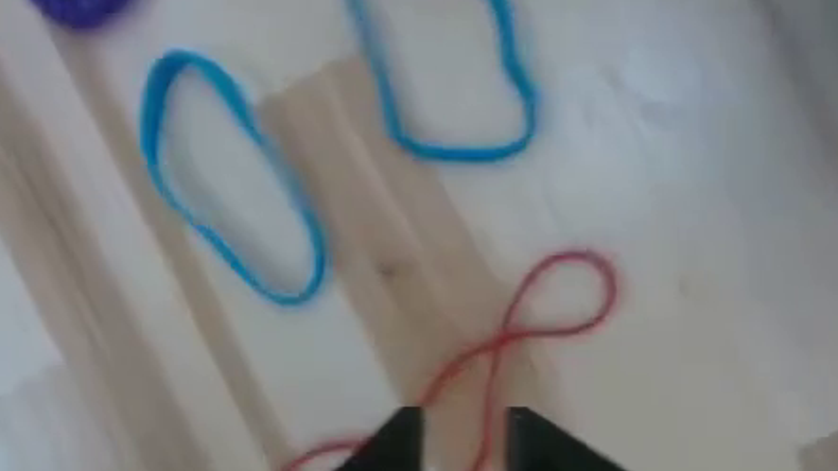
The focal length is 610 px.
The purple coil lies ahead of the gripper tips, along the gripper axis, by 9.5 centimetres.
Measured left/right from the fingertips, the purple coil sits 10.5 centimetres left.
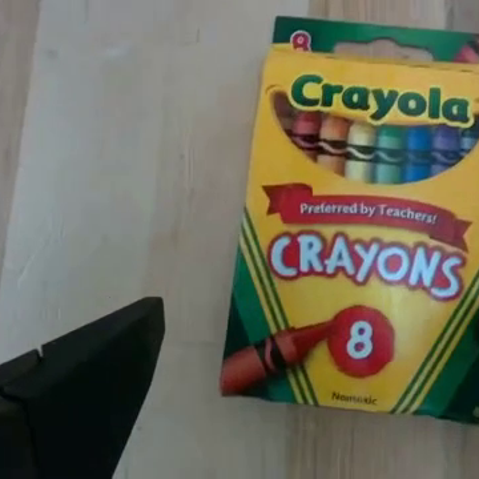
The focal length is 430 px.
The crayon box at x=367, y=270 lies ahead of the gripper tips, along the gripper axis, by 0.6 centimetres.
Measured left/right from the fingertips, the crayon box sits 1.2 centimetres right.
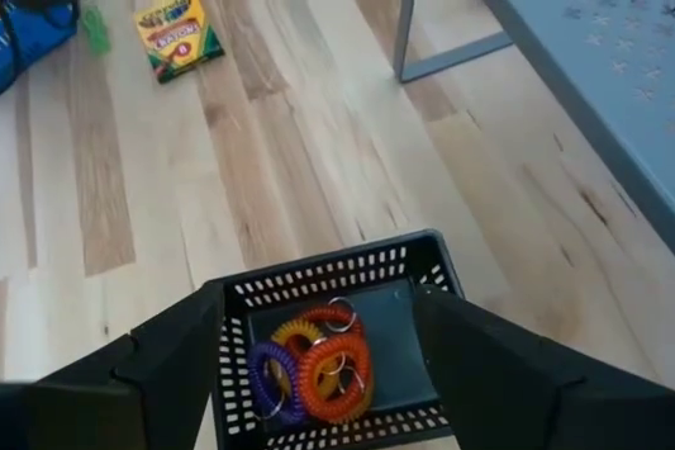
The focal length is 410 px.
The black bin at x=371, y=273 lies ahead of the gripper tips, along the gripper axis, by 16.1 centimetres.
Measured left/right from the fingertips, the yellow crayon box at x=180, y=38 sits 11.3 centimetres left.
